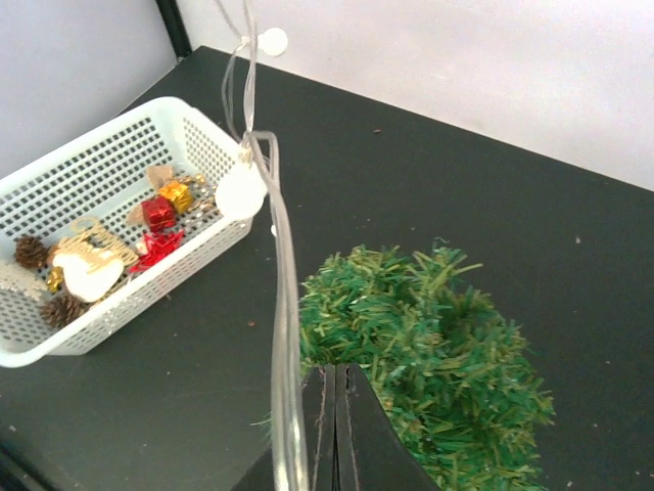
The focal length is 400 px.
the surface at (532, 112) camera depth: 23.4 in
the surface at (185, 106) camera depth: 22.8 in
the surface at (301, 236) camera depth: 22.7 in
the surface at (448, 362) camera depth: 8.7 in
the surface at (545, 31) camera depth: 19.9 in
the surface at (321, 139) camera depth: 26.7 in
